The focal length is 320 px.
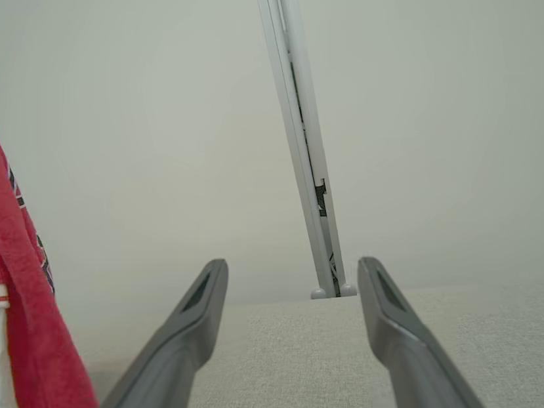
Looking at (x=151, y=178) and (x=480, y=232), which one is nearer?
(x=480, y=232)

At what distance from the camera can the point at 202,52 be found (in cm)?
69.1

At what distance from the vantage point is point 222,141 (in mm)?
731

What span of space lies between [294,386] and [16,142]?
0.904m

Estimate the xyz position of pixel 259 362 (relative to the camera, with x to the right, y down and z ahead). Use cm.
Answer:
(-1.4, 17.9, 36.2)

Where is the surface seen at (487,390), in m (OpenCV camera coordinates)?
(0.182, 0.158, 0.257)

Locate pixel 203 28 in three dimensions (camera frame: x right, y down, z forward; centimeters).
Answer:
(-14.1, -35.9, 67.8)

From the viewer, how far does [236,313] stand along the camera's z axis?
511mm

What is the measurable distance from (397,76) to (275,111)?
252 mm

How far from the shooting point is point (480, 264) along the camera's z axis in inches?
27.08

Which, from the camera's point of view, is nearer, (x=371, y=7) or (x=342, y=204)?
(x=371, y=7)

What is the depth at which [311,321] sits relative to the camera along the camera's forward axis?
43.0 cm

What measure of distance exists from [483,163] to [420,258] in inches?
9.49

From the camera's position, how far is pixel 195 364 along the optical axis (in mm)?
79

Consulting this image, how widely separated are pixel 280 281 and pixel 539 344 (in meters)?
0.554

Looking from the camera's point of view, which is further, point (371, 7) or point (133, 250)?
point (133, 250)

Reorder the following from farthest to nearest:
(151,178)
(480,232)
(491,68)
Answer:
1. (151,178)
2. (480,232)
3. (491,68)

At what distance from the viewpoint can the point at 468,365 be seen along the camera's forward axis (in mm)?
288

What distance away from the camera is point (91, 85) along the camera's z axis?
0.754 metres

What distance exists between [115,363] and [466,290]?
0.480 m

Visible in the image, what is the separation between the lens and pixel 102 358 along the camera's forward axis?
0.454m

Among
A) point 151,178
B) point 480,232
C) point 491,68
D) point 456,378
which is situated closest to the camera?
point 456,378

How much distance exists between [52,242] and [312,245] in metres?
0.697
